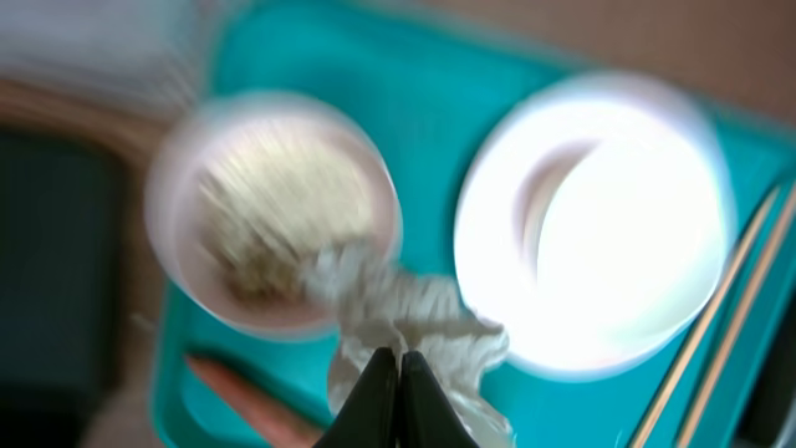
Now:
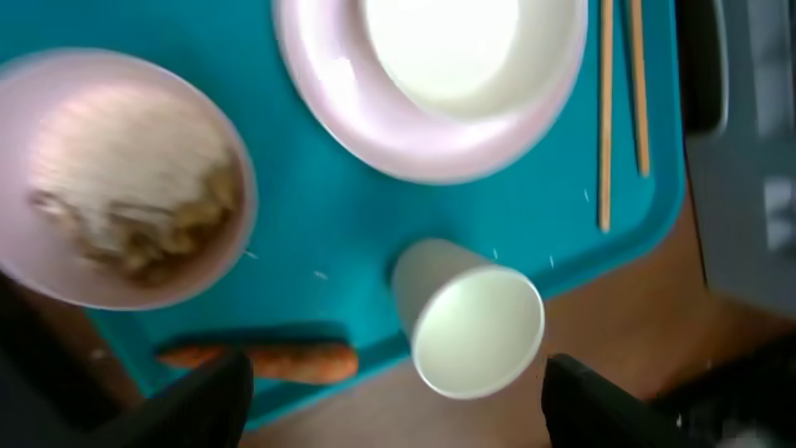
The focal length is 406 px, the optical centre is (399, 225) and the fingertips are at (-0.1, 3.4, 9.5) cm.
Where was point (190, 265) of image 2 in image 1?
[281, 309]
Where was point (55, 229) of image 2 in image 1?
[199, 210]
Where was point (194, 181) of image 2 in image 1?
[330, 240]
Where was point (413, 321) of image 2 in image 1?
out of view
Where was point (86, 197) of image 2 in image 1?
[242, 202]
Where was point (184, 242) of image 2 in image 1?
[288, 284]
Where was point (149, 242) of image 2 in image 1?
[266, 269]
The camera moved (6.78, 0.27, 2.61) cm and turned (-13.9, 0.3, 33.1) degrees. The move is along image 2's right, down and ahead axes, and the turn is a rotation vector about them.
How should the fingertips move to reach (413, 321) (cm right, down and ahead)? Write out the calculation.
Match in image 1: out of view, so can't triangulate
Depth by eye ≈ 21.2 cm
Right of the camera = (x - centre x) · depth / focal length = (413 - 399) · 21.2 / 406 = 0.7 cm
Down from the camera = (y - centre y) · depth / focal length = (321 - 225) · 21.2 / 406 = 5.0 cm
Offset = (right, down, depth) - fingertips = (0.7, 5.0, 21.2) - (-0.1, 3.4, 9.5) = (0.8, 1.6, 11.7) cm
Between the fingers? no
